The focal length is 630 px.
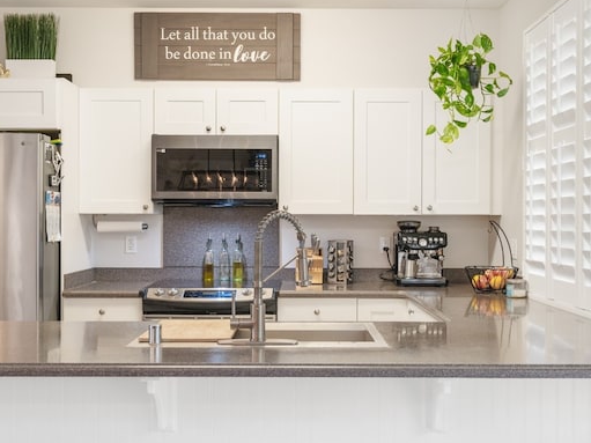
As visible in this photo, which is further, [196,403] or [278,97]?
[278,97]

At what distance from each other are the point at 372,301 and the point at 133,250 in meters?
1.62

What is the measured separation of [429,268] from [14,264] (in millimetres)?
2366

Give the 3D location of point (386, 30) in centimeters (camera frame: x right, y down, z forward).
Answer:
(59, -122, 403)

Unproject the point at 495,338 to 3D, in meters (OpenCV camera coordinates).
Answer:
(0.65, 0.38, 2.04)

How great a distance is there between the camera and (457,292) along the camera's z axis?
3541mm

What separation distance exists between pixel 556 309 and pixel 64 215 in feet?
8.72

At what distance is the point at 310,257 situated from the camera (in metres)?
3.78

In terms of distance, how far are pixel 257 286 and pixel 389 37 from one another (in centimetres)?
259

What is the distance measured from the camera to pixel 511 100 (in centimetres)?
353

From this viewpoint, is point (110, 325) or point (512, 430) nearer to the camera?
point (512, 430)

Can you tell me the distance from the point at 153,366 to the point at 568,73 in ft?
6.84

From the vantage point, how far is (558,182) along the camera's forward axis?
2757 millimetres

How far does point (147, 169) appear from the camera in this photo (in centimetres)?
380

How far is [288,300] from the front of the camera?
3559 mm

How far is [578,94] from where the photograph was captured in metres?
2.55

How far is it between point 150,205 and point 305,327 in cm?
183

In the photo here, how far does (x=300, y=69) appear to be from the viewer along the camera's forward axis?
4026mm

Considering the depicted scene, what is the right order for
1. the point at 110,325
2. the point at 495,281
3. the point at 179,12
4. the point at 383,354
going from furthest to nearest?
the point at 179,12
the point at 495,281
the point at 110,325
the point at 383,354

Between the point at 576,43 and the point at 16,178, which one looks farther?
the point at 16,178

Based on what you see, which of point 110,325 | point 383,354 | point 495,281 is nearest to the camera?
point 383,354

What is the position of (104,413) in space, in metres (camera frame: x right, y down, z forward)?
(-0.56, 0.57, 1.86)

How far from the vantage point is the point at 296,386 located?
6.09ft
